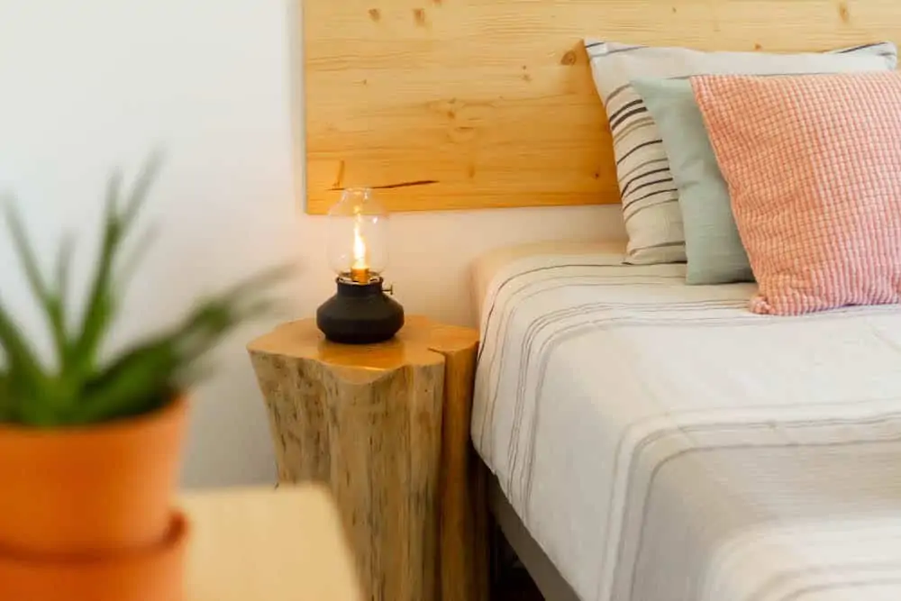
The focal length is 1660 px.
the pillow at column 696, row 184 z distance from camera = 2.76 m
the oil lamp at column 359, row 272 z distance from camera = 2.80 m
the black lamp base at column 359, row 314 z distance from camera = 2.73 m
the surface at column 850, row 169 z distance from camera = 2.60 m
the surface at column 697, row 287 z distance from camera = 2.71 m
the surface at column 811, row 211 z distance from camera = 2.60 m
